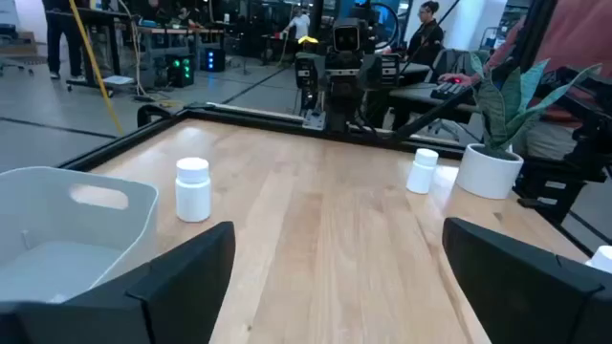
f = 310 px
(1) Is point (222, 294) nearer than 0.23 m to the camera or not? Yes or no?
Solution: Yes
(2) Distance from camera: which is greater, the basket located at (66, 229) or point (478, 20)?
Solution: Point (478, 20)
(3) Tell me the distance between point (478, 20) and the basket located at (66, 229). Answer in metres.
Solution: 4.374 m
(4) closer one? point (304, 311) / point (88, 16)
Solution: Point (304, 311)
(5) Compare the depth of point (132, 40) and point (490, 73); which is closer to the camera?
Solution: Point (490, 73)
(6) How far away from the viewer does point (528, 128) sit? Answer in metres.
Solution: 0.542 m
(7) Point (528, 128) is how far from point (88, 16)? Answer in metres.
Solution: 5.001 m
